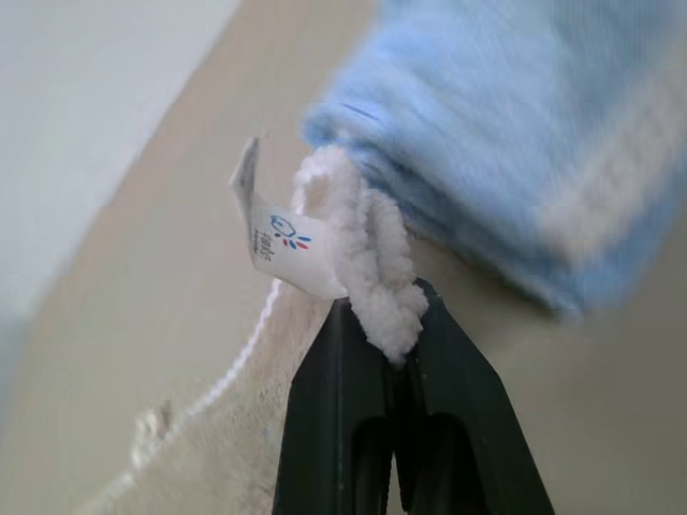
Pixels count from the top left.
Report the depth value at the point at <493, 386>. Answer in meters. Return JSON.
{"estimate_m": 0.065}

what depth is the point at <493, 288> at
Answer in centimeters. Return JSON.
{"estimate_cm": 12.9}

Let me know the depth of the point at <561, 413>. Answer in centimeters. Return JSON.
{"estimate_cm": 11.1}

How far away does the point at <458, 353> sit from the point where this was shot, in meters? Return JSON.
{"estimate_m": 0.067}

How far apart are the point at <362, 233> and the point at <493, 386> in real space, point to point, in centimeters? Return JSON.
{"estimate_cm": 3.6}

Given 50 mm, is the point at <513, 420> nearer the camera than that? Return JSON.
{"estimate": false}

